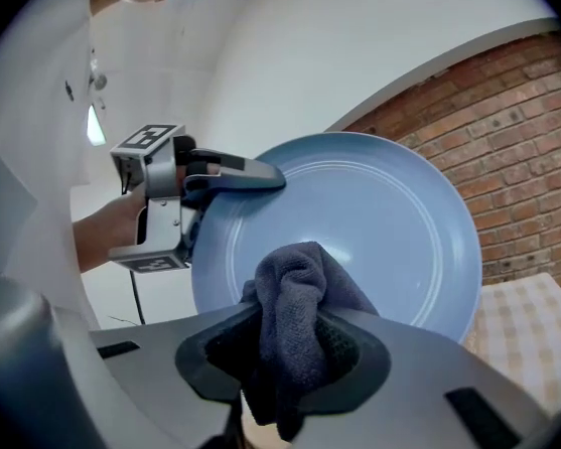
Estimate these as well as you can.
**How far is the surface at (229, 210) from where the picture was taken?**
Approx. 15.6cm.

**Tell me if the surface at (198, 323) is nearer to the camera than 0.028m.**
Nope.

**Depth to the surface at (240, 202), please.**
Approx. 15.9cm.

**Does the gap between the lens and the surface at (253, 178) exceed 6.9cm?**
Yep.

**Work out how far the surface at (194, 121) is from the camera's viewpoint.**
Approx. 192.3cm.

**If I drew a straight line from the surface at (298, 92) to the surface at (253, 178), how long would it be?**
Approx. 73.2cm.

